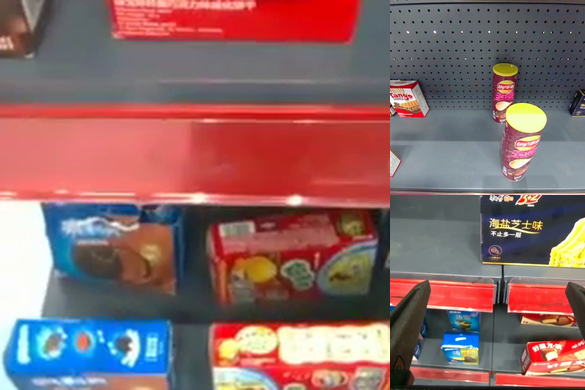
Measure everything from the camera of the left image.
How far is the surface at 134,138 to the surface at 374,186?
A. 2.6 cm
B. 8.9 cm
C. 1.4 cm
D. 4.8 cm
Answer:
B.
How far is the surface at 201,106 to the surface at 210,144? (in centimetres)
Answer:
1.4 cm
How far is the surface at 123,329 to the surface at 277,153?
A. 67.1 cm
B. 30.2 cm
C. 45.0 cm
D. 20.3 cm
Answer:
B.
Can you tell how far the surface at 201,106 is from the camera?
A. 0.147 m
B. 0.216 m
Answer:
B.
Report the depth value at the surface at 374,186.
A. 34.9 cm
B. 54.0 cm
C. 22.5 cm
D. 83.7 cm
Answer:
C.
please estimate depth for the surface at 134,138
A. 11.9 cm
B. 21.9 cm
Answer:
B.
